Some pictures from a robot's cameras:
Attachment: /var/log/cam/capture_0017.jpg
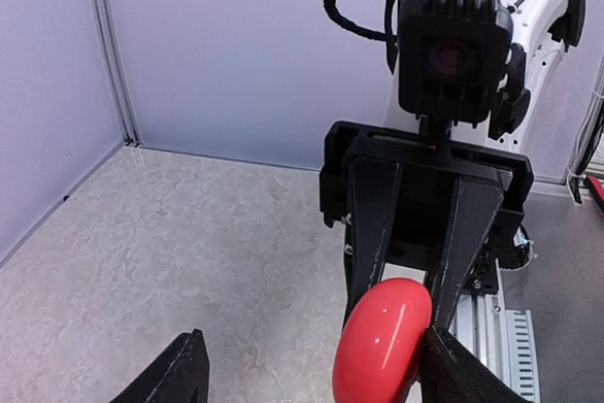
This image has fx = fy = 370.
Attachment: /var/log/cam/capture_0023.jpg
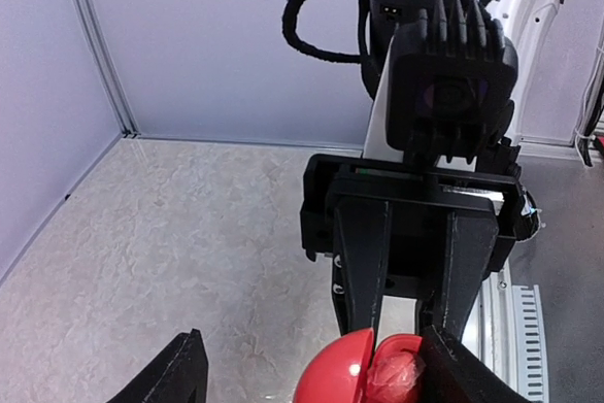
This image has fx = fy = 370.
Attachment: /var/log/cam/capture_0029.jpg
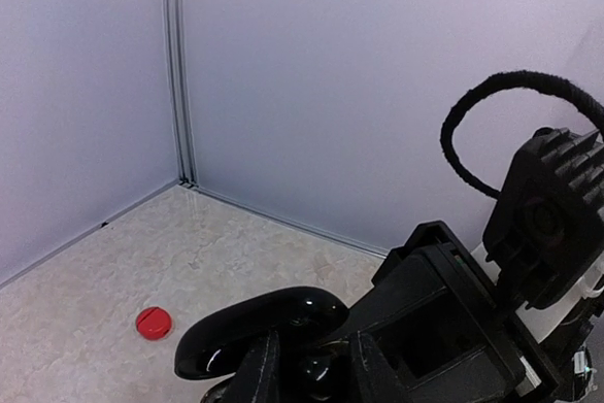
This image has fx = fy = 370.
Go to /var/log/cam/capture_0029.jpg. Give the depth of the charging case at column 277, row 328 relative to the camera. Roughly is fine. Estimated at 4 inches.
